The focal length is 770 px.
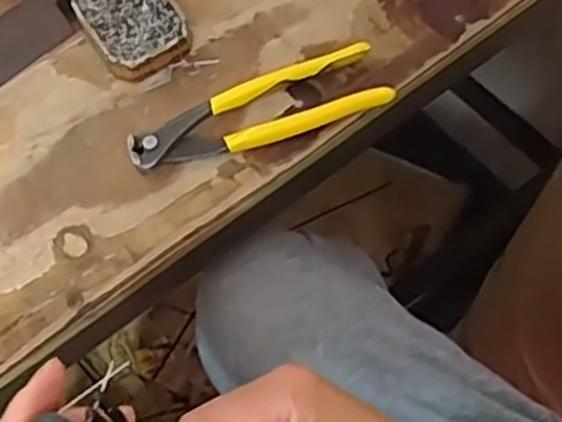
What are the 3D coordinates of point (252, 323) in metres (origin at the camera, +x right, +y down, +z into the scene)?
(-0.019, 0.073, 0.504)

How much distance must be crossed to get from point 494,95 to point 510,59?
0.08 meters

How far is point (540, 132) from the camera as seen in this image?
1061 mm

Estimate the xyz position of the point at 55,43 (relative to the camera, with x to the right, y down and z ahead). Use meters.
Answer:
(-0.158, -0.117, 0.524)

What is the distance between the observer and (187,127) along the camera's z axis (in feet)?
1.59

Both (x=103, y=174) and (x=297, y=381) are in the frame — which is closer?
(x=297, y=381)

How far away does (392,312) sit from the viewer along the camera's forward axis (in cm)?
52.0

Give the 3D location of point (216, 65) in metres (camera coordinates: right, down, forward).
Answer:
(-0.044, -0.098, 0.512)

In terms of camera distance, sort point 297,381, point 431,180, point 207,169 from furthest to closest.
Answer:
point 431,180, point 207,169, point 297,381

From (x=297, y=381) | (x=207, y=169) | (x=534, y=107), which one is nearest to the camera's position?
(x=297, y=381)

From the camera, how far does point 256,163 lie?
477 mm

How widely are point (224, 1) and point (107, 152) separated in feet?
0.45

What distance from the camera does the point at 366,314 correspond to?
0.51 m

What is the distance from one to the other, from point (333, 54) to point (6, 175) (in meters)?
0.22

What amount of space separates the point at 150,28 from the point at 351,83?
5.55 inches

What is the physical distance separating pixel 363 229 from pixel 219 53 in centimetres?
71.1

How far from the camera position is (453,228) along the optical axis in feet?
3.92

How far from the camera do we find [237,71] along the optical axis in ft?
1.67

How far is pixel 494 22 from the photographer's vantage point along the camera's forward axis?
50.8 centimetres

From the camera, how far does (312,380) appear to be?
0.33m

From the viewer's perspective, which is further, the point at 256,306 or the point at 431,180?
the point at 431,180

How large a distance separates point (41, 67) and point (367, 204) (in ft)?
2.46

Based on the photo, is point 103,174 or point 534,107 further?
point 534,107
